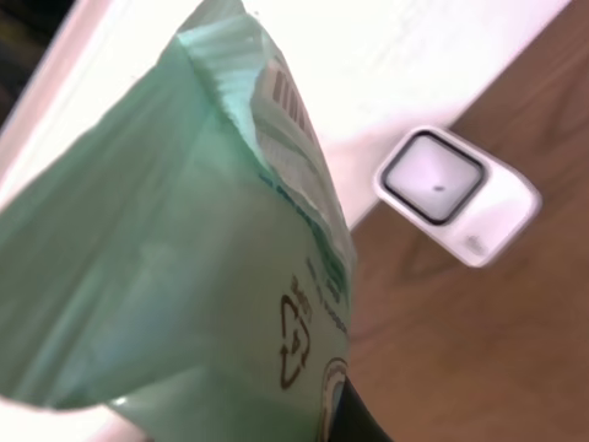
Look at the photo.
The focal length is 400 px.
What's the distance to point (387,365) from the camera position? About 426 mm from the camera.
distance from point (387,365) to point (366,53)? 319 mm
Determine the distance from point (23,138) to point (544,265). Just about 484 mm.
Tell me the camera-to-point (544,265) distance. Somewhere near 366 mm.
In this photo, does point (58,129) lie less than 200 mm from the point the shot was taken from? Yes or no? No.
